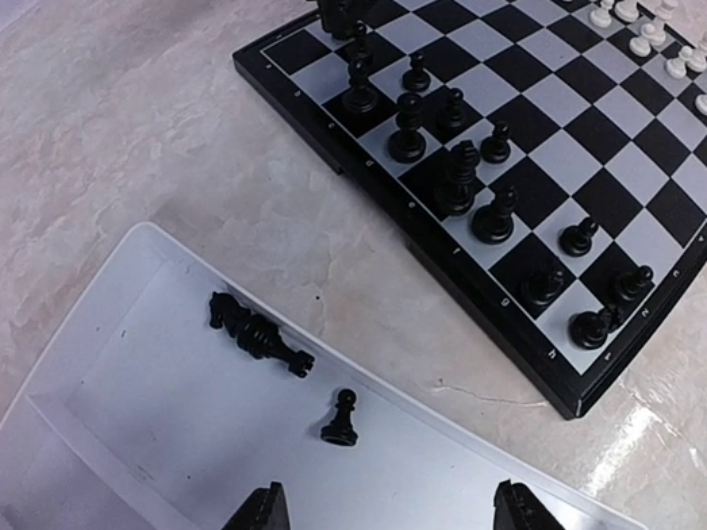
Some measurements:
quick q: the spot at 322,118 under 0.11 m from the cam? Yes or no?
No
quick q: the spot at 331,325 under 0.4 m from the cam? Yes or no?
Yes
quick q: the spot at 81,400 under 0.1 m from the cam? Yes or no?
No
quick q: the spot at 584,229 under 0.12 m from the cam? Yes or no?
No
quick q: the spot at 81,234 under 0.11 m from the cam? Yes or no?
No
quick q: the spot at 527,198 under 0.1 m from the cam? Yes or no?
No
